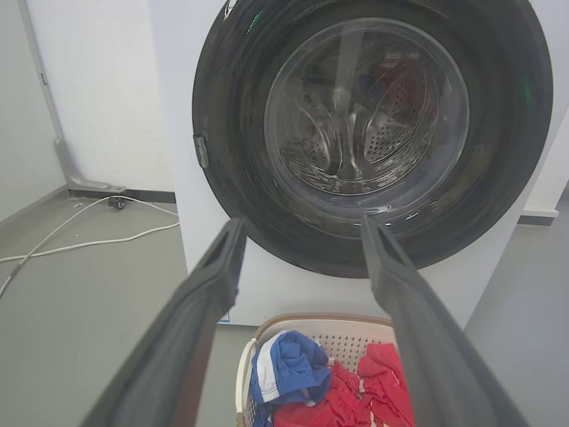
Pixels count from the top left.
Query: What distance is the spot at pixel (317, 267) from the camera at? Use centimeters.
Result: It's roughly 51.7 cm from the lens.
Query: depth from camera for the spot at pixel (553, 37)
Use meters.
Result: 0.331 m from the camera.
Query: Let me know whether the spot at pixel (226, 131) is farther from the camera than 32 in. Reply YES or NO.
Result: NO
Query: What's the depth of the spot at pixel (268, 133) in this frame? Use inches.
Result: 18.3 in from the camera.
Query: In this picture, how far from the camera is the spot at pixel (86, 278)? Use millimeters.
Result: The spot at pixel (86, 278) sits about 865 mm away.
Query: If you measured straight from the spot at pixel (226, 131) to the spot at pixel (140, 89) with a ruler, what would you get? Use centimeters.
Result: I'd say 76.8 cm.
